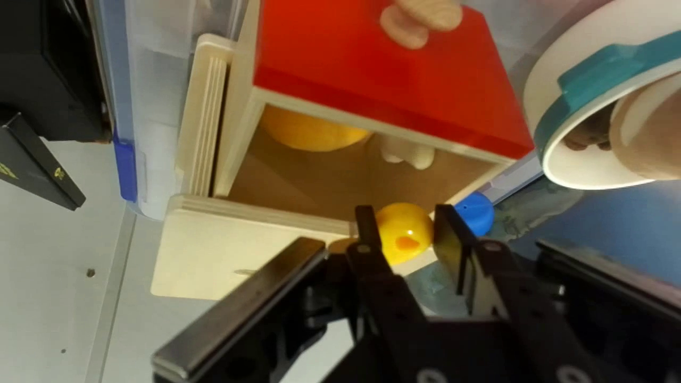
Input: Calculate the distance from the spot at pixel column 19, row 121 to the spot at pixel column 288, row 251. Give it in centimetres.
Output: 36.3
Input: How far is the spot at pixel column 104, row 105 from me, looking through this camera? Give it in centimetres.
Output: 46.0
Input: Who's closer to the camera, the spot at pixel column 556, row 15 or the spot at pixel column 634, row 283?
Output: spot at pixel column 634, row 283
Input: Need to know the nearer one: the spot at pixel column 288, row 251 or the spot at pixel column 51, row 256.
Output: spot at pixel column 288, row 251
